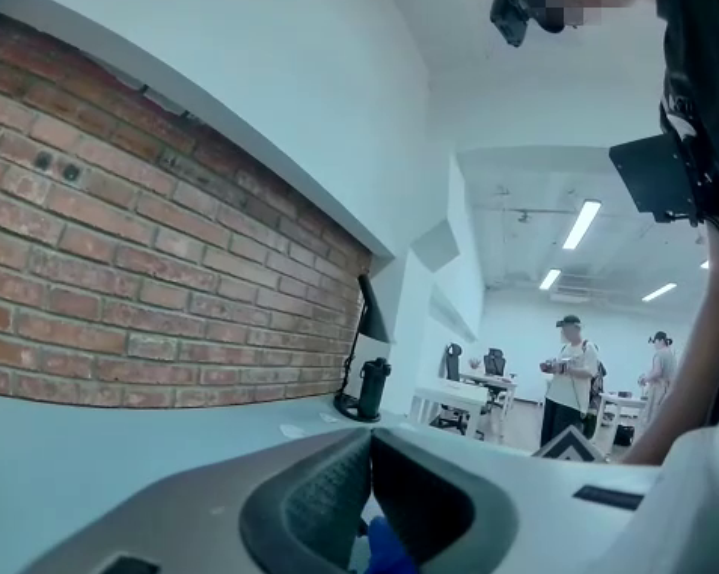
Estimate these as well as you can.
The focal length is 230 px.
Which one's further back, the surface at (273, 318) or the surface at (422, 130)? The surface at (422, 130).
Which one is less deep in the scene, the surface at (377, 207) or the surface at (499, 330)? The surface at (377, 207).
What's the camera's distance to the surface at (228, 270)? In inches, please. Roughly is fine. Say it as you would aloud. Twenty-two inches.
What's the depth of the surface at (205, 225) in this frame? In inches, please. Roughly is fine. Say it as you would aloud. Twenty inches.
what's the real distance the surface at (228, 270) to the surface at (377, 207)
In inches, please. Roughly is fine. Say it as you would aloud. Twenty-three inches.
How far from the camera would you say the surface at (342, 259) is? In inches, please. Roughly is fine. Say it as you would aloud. Thirty-seven inches.
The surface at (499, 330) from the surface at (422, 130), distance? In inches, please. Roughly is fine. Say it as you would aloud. One hundred eighty-five inches.
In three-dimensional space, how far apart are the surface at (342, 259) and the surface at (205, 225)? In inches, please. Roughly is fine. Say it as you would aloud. Twenty-one inches.
